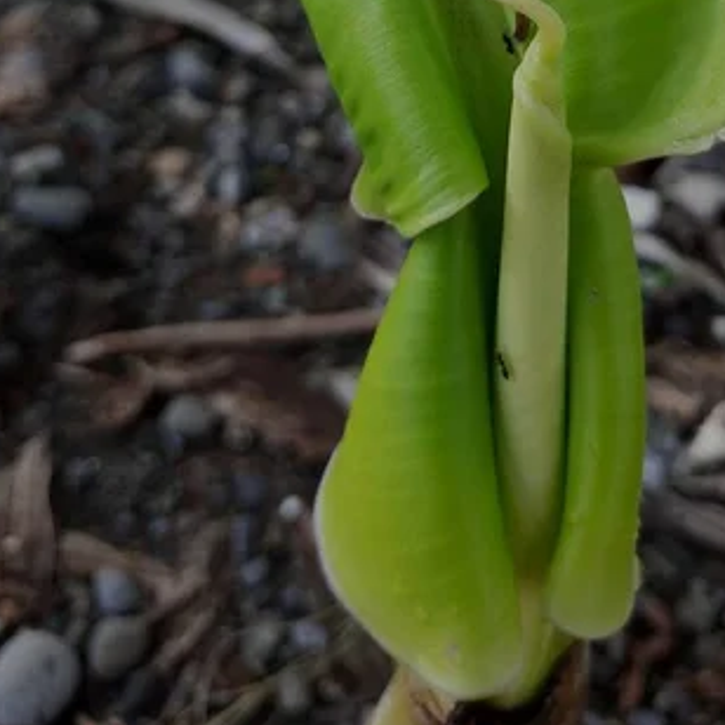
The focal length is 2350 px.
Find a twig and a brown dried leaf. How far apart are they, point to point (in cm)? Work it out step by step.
Twig: pixel (227, 335), depth ≈ 64.4 cm
Brown dried leaf: pixel (17, 528), depth ≈ 59.5 cm
Difference in the image plane ≈ 6.4 cm
Depth difference = 64.4 - 59.5 = 4.9 cm
Total distance = √(difference in the image plane² + depth difference²) = √(6.4² + 4.9²) = 8.1 cm
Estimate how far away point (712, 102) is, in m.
0.38
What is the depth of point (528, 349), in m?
0.41
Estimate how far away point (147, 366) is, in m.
0.64
